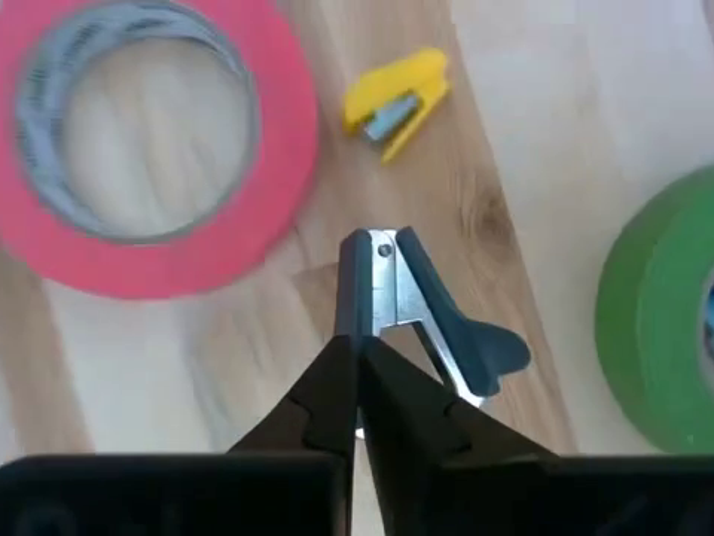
(1) If I put my fingers on the right side of the yellow stapler, from the camera's view, are they between the yellow stapler and the pink tape?
Solution: No.
(2) A pointer held at the pink tape should indicate the yellow stapler. Which way in the image does it aim horizontally, left or right?
Solution: Right.
